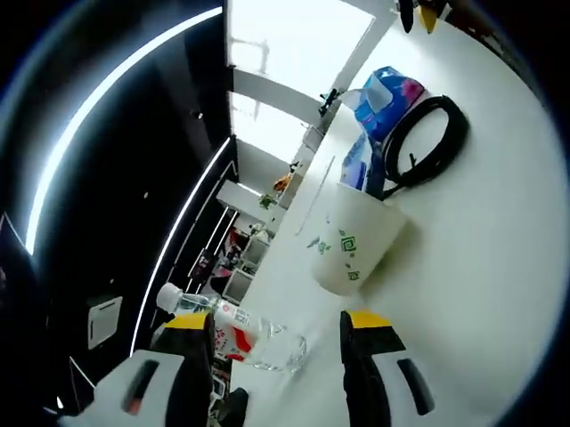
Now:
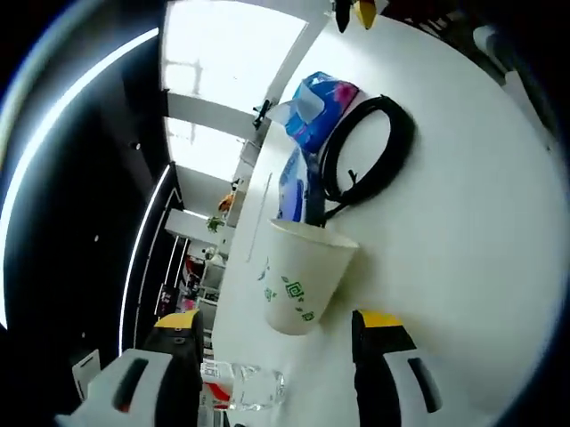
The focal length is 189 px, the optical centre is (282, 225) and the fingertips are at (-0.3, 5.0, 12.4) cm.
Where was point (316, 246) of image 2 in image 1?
[374, 203]
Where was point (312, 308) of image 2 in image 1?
[359, 267]
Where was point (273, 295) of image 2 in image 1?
[327, 248]
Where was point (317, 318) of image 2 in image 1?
[360, 282]
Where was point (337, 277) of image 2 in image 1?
[386, 243]
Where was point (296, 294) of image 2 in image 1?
[349, 249]
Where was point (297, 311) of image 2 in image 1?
[345, 267]
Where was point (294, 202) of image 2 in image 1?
[356, 180]
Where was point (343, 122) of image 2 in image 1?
[408, 115]
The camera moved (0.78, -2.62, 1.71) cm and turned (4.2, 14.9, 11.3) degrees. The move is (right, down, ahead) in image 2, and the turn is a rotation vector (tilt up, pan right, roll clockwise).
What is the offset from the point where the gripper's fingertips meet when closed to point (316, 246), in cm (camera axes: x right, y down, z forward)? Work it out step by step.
Match in image 1: (374, 203)
Lens distortion: small
Without the rotation = (374, 203) rotated by (-4.2, -14.9, -11.3) degrees = (315, 207)
Disparity in y = 207 − 246 = -39 px
Pixels from centre = 207 − 225 = -18 px
Depth = (focal length × move down − pixels from centre × move ahead) / disparity = (189 × (-2.62) − (-18) × 1.71) / (-39) = (-495.18 − (-30.78)) / (-39) = -464.4 / (-39) = 11.9 cm
Right of the camera = (x − centre x) × depth / focal length = (316 − 282) × 11.9 / 189 = 2.1 cm
Down from the camera = (y − centre y) × depth / focal length = (246 − 225) × 11.9 / 189 = 1.3 cm
From the fingertips = (right, down, depth) − fingertips = (2.1, 1.3, 11.9) − (-0.3, 5.0, 12.4) = (2.4, -3.7, -0.5) cm
Between the fingers? no
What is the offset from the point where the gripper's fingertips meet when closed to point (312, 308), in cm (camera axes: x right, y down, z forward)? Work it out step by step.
Match in image 1: (359, 267)
Lens distortion: too large to triangulate
Depth by eye ≈ 13.3 cm
Right of the camera ≈ 2.3 cm
Down from the camera ≈ 6.3 cm
From the fingertips = (right, down, depth) − fingertips = (2.3, 6.3, 13.3) − (-0.3, 5.0, 12.4) = (2.6, 1.3, 0.9) cm
Between the fingers? maybe
